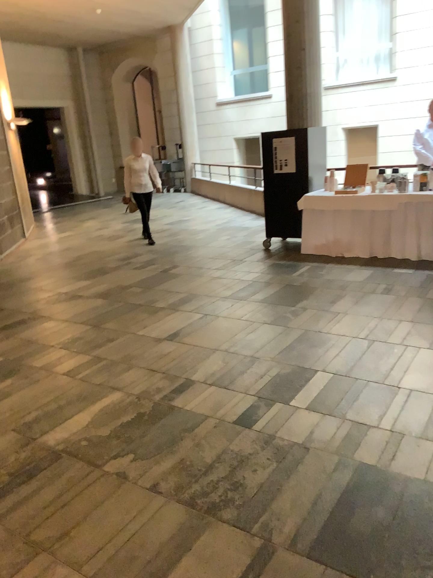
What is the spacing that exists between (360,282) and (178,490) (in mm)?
3276

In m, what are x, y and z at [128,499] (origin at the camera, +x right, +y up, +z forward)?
(-0.38, -0.92, 2.09)

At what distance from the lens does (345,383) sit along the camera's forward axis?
290cm

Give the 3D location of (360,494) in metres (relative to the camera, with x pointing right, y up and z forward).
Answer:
(0.59, -0.86, 2.00)

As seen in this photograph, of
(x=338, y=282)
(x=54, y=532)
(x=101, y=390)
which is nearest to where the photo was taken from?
(x=54, y=532)

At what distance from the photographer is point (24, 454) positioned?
8.17 ft

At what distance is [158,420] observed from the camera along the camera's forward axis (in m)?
2.68

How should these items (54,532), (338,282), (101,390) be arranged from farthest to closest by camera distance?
(338,282) > (101,390) > (54,532)

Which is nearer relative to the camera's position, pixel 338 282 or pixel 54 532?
pixel 54 532

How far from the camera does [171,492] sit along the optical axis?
6.90 feet

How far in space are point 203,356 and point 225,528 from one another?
1621 millimetres

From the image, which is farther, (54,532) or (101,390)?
(101,390)

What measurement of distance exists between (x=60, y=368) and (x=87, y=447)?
1108 mm

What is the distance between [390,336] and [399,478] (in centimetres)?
157

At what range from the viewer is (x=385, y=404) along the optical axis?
2635 millimetres

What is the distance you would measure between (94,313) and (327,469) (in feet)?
9.72

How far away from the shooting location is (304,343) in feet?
11.5

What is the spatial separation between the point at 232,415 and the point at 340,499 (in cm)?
82

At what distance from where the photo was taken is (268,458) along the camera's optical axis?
7.47 ft

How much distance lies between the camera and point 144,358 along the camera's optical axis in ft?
11.4

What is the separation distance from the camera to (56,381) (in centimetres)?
325

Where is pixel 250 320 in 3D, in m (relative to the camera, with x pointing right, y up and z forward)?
(0.28, -0.28, 4.03)
